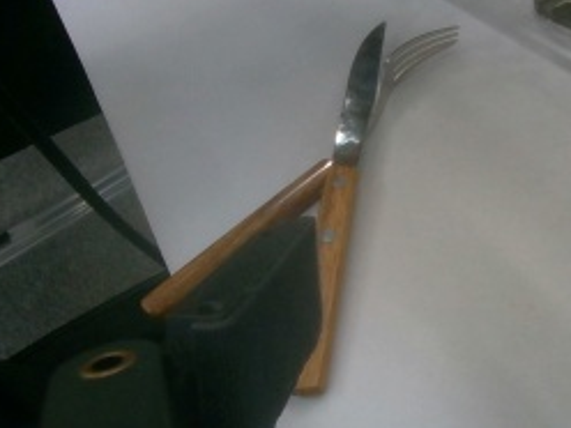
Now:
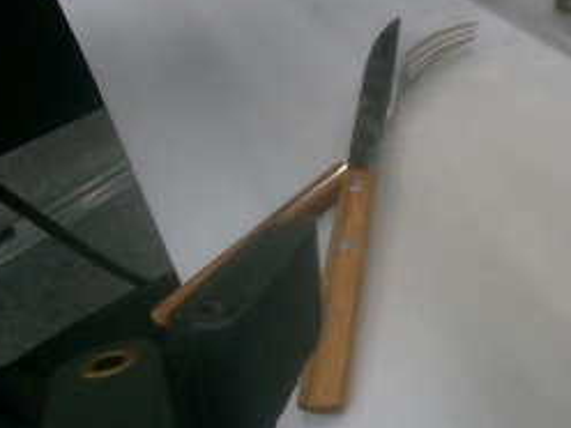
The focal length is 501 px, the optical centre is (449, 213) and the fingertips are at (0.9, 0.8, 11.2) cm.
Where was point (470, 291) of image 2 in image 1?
[451, 280]
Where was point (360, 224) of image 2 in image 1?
[343, 217]
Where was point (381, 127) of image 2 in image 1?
[365, 126]
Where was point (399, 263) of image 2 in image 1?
[381, 254]
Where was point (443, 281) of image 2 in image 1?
[423, 271]
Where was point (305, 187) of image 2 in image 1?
[290, 183]
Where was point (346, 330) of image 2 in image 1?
[327, 317]
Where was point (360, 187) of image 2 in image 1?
[343, 182]
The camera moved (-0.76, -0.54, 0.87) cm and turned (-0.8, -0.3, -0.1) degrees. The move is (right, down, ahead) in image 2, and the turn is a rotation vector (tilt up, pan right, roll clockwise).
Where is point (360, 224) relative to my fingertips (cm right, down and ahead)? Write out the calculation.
Match in image 1: (343, 217)
Lens distortion: small
Without the rotation = (343, 217) rotated by (0.8, 0.3, 0.1) degrees = (346, 210)
Disparity in x = 346 - 360 = -14 px
Pixels from centre = 346 - 449 = -103 px
Depth = (focal length * move right - pixels from centre * move ahead) / disparity = (501 * (-0.76) - (-103) * 0.87) / (-14) = (-380.76 - (-89.61)) / (-14) = -291.15 / (-14) = 20.8 cm
Right of the camera = (x - centre x) * depth / focal length = (360 - 449) * 20.8 / 501 = -3.7 cm
Down from the camera = (y - centre y) * depth / focal length = (224 - 213) * 20.8 / 501 = 0.5 cm
Offset = (right, down, depth) - fingertips = (-3.7, 0.5, 20.8) - (0.9, 0.8, 11.2) = (-4.6, -0.3, 9.6) cm
If I closed now, would that point be between the fingertips? no
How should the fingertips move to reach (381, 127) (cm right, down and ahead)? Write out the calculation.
Match in image 1: (365, 126)
Lens distortion: small
Without the rotation = (365, 126) rotated by (0.8, 0.3, 0.1) degrees = (368, 119)
Disparity in x = 368 - 381 = -13 px
Pixels from centre = 368 - 449 = -81 px
Depth = (focal length * move right - pixels from centre * move ahead) / disparity = (501 * (-0.76) - (-81) * 0.87) / (-13) = (-380.76 - (-70.47)) / (-13) = -310.29 / (-13) = 23.9 cm
Right of the camera = (x - centre x) * depth / focal length = (381 - 449) * 23.9 / 501 = -3.2 cm
Down from the camera = (y - centre y) * depth / focal length = (127 - 213) * 23.9 / 501 = -4.1 cm
Offset = (right, down, depth) - fingertips = (-3.2, -4.1, 23.9) - (0.9, 0.8, 11.2) = (-4.1, -4.9, 12.7) cm
If I closed now, would that point be between the fingertips? no
